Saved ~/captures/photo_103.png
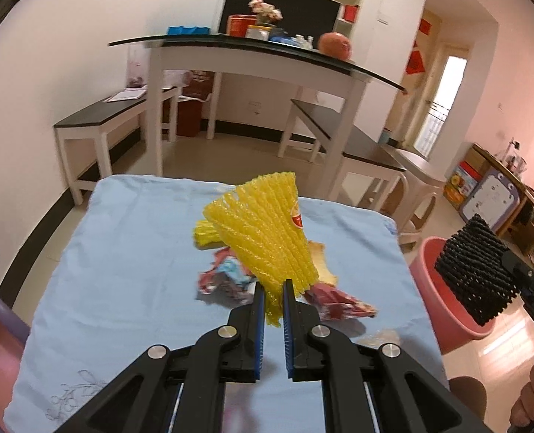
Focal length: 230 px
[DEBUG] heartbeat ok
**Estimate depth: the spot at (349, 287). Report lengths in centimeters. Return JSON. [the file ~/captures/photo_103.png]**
{"result_cm": 27.5}

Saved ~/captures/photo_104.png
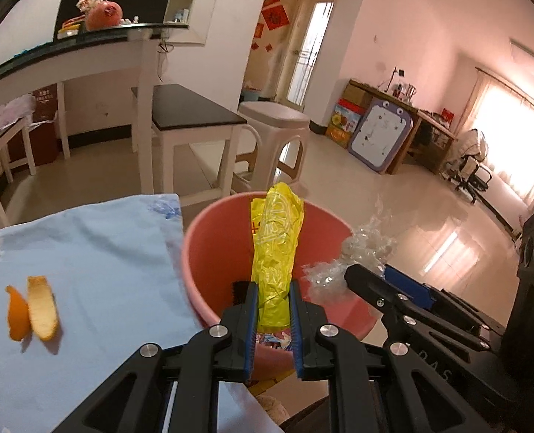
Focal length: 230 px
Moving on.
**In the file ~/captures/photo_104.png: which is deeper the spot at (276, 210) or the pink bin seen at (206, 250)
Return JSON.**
{"result": "pink bin seen at (206, 250)"}

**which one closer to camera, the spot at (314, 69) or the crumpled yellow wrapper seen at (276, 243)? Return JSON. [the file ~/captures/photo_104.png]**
{"result": "crumpled yellow wrapper seen at (276, 243)"}

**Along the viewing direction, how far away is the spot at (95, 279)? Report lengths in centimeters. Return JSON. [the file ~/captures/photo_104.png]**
{"result_cm": 18.4}

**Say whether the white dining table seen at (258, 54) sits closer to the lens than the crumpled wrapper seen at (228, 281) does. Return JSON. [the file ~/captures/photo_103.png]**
{"result": false}

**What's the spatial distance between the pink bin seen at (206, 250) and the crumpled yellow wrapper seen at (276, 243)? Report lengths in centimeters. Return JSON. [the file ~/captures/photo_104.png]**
{"result_cm": 15.7}

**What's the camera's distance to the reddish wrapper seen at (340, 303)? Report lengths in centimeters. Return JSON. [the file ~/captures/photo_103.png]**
{"result_cm": 21.5}

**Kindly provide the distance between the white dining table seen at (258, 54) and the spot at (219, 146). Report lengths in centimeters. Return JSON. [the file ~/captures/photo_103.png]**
{"result_cm": 115.7}

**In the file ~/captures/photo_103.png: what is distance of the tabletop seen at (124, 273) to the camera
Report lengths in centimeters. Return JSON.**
{"result_cm": 22.1}

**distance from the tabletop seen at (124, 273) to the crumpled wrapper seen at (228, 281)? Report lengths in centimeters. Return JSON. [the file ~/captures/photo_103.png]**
{"result_cm": 12.7}

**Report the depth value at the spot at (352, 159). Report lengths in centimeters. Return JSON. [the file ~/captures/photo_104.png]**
{"result_cm": 208.2}

